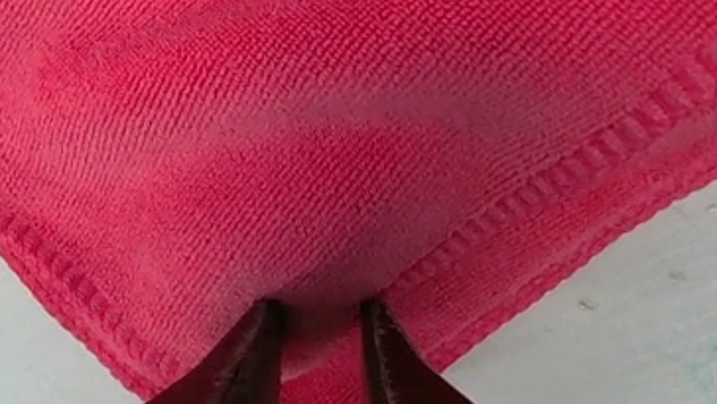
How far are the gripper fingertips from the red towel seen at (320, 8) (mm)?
The fingertips are 58 mm from the red towel seen at (320, 8).
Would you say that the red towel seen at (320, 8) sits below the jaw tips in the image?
No.
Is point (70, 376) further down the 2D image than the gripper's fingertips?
Yes.
